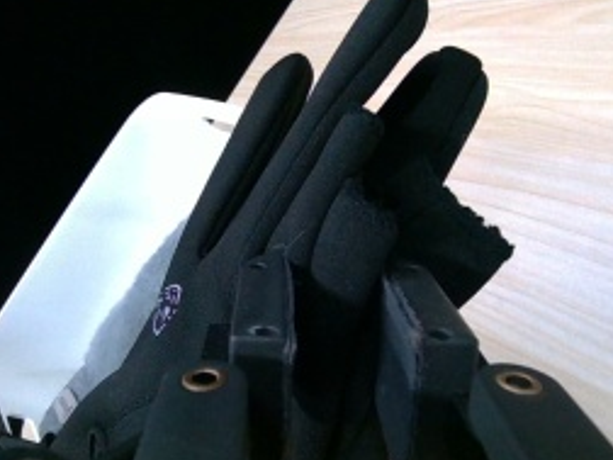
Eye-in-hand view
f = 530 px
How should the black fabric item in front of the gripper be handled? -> It should be grasped gently but securely, as it is soft and flexible.
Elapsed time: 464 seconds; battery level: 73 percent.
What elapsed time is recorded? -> 464 seconds.
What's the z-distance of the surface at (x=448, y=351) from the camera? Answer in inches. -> 2.8
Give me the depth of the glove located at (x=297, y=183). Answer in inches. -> 4.2
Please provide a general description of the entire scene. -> Black fabric handwear with a small pale logo lies in front of the dark jaws of a gripper. A white object is on the left, and a light surface with a wood-grain pattern is visible on the right. The upper left corner of the view is very dark.
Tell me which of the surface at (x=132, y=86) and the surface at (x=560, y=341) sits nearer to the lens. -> surface at (x=560, y=341)
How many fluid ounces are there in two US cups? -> Two US cups equal 16 US fluid ounces.
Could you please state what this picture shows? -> The picture shows black gloves between and beyond the jaws of a gripper, with a white object and a light wood-grain surface nearby.
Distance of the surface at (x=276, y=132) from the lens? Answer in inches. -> 5.0
